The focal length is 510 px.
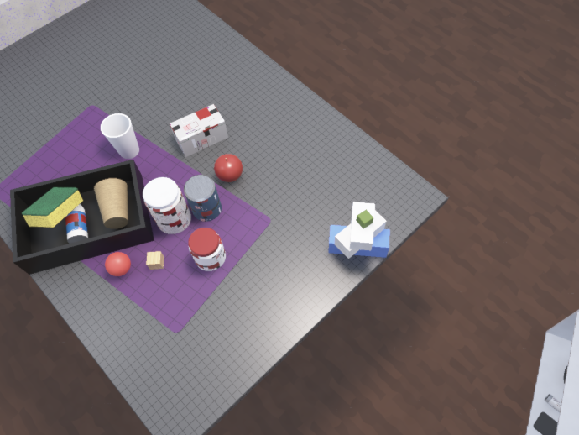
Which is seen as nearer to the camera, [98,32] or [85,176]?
[85,176]

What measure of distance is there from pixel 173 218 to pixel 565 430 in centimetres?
136.6

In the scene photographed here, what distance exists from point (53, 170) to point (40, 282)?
31.7cm

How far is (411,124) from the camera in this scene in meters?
2.486

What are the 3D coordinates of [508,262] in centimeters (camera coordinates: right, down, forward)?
(92.5, 19.0, 213.1)

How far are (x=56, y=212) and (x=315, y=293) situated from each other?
24.70 inches

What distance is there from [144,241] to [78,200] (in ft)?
0.616

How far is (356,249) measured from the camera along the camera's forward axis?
45.78 inches

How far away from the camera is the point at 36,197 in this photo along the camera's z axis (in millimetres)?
1309

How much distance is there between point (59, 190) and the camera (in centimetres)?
126.3

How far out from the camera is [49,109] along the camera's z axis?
1.485 metres

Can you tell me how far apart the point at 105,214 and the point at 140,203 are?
87 mm

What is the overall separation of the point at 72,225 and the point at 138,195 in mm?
173

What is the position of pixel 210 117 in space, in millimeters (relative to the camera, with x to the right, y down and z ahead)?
(-209, -265, 1360)

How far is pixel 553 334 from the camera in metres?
1.976

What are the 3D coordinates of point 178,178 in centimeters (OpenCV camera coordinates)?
(-29.2, -10.3, 135.7)

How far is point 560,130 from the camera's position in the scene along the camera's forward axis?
243.8 centimetres

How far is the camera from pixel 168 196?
1169mm

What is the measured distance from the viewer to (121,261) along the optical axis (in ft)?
3.920
